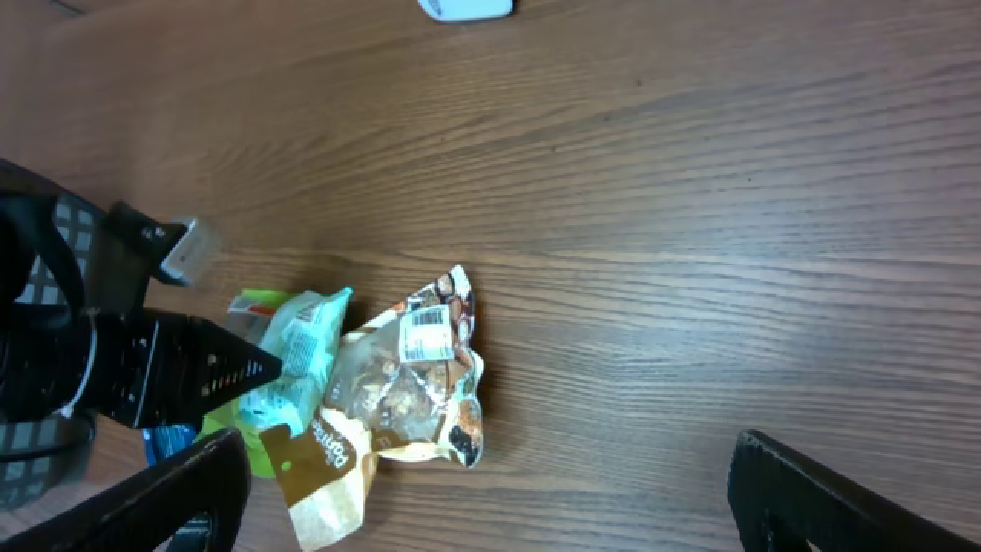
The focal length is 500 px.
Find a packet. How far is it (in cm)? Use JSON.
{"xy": [400, 414], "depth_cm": 37.9}
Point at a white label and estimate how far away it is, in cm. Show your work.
Position in the image: (423, 324)
Opposite edges: (422, 308), (427, 360)
Size in pixels = √((427 - 422)² + (360 - 308)²) = 52 px
Actual size ≈ 4.2 cm
Depth = focal length × actual size / size in pixels = 500 × 4.2 / 52 = 40.4 cm
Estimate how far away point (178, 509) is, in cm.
7.5
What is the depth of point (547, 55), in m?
0.412
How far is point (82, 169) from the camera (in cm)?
70.3
